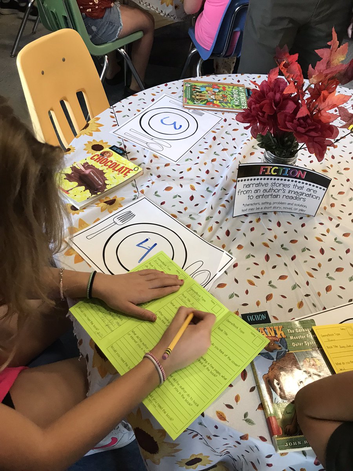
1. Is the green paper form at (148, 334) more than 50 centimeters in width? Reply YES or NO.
NO
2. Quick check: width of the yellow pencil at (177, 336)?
approximately 0.7 centimeters
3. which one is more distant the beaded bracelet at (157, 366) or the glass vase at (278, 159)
the glass vase
